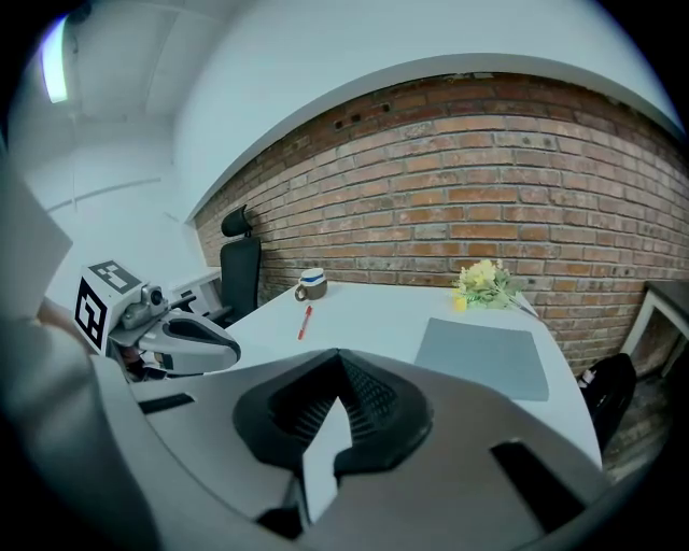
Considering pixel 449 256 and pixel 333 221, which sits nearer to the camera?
pixel 449 256

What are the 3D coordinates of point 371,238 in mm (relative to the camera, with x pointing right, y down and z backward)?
(119, -132, -632)

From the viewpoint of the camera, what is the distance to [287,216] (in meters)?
0.821

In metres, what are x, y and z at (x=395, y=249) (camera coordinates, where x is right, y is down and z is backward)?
(0.204, -0.086, -0.600)

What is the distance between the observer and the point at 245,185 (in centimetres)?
91.8

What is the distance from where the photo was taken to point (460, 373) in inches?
7.75

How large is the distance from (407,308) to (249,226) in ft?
3.070

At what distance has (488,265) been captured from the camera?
356 millimetres

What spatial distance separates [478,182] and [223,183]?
1466 millimetres

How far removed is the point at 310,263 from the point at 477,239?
73.5 cm

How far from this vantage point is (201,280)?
1.341 meters

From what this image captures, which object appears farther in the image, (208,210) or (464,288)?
(208,210)

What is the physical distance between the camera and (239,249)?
0.934 metres

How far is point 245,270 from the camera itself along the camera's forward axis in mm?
879

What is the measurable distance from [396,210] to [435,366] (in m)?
0.497

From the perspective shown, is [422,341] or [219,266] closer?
[422,341]

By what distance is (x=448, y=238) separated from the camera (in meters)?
0.490

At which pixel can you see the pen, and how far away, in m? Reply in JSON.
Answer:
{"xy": [304, 325], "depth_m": 0.406}
